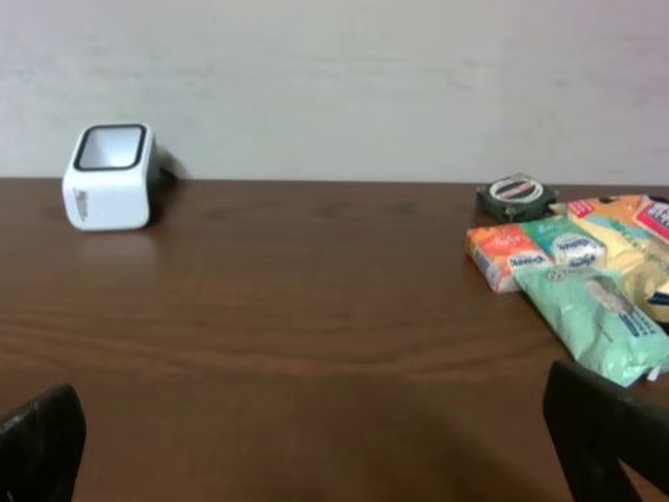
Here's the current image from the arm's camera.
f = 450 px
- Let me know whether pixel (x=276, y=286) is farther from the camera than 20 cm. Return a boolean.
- true
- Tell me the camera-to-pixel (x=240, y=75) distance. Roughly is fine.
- 53 cm
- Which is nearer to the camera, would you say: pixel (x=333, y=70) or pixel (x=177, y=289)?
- pixel (x=177, y=289)
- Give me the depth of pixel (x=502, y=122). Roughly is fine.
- 57 cm
